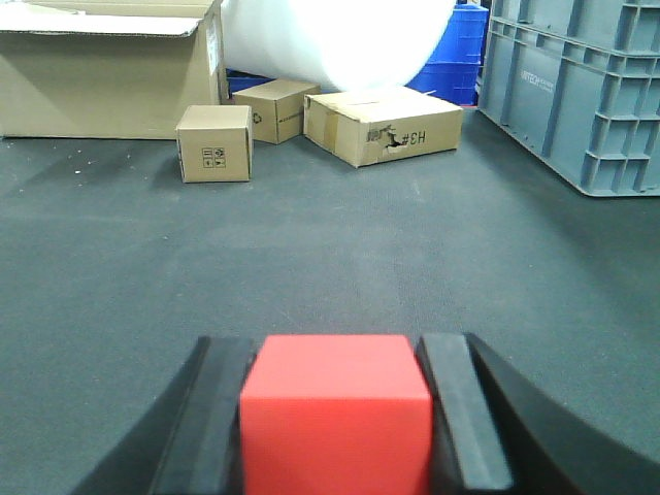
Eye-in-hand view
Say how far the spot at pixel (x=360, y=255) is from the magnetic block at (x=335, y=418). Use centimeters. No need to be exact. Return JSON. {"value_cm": 58}
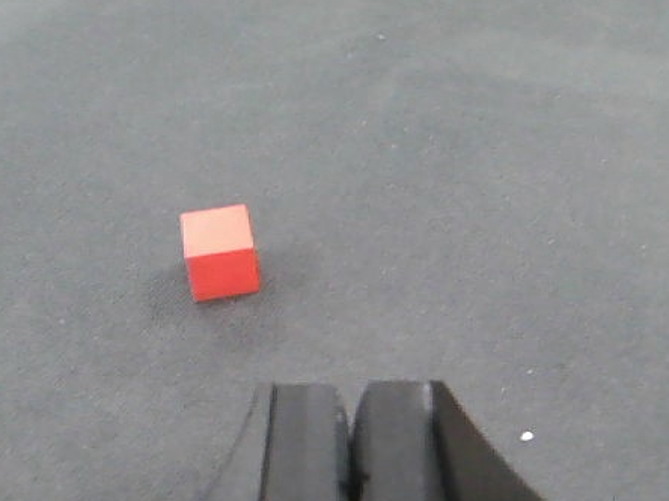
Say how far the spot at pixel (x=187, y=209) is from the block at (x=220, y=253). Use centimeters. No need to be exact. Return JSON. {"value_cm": 9}
